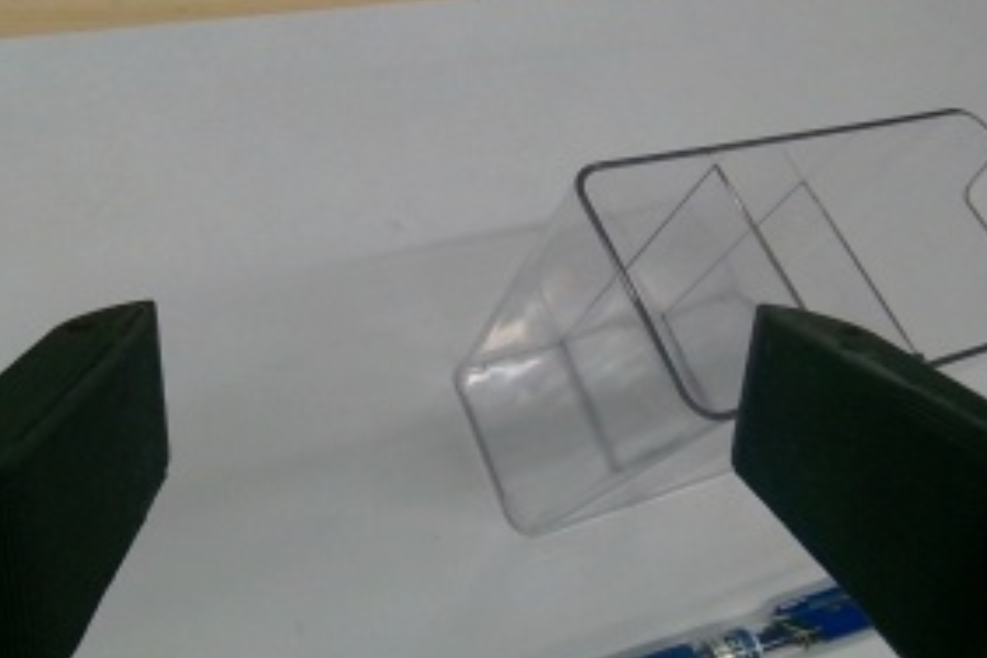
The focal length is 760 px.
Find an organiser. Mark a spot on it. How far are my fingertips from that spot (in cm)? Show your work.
Where the fingertips would meet: at (470, 353), depth ≈ 11.2 cm
Organiser: at (820, 222), depth ≈ 20.8 cm
Ahead = object depth - fingertip depth = 20.8 - 11.2 = 9.6 cm
Right of the fingertips ≈ 10.5 cm
Down from the fingertips ≈ -3.4 cm
Straight-line distance = √(ahead² + right² + down²) = √(9.6² + 10.5² + (-3.4)²) = 14.6 cm
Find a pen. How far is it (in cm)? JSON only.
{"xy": [813, 621], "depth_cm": 22.6}
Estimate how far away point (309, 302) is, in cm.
25.2
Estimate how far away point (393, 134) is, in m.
0.291
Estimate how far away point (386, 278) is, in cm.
26.2
